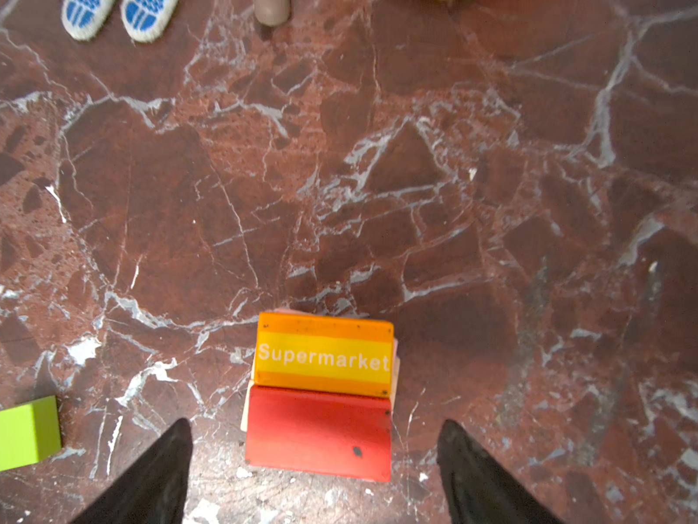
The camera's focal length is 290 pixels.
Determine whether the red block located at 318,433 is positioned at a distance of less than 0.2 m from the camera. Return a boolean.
True

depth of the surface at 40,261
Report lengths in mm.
Approx. 166 mm

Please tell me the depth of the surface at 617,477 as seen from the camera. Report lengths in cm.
Approx. 16.7 cm

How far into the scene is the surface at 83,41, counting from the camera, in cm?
Approx. 18.0 cm

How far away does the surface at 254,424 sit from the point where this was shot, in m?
Approx. 0.119 m

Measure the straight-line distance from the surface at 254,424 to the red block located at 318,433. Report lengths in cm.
Approx. 2.7 cm

